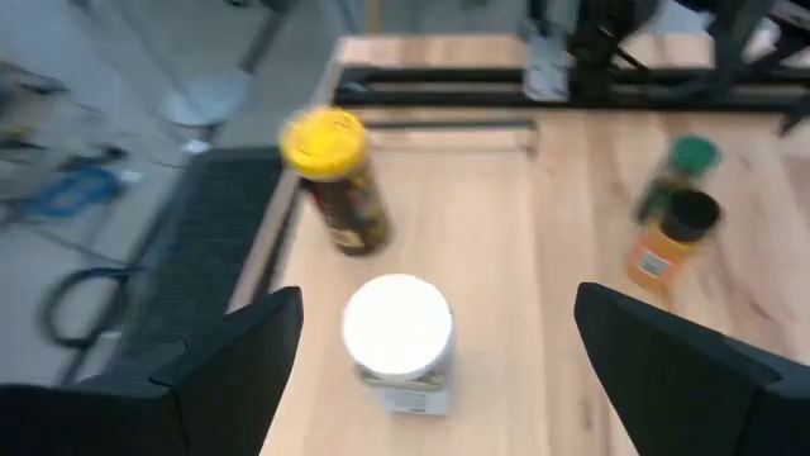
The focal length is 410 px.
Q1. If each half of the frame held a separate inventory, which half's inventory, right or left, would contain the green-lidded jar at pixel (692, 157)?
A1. Right.

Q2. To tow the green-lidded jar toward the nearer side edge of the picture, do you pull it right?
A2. Yes.

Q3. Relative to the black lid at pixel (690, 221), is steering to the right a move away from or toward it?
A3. Toward.

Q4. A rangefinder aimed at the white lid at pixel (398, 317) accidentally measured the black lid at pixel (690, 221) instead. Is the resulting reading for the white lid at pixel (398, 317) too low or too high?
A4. Too high.

